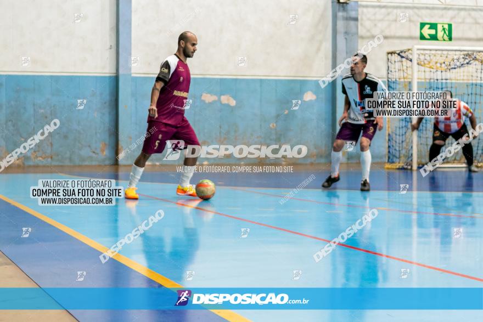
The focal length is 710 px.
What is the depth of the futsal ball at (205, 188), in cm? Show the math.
Opposite edges: (205, 179), (205, 200)
Physical span ≈ 28.4 cm
Span in the image = 200 - 179 = 21 px
Depth = focal length × physical span / span in the image = 710 × 28.4 / 21 = 960.2 cm
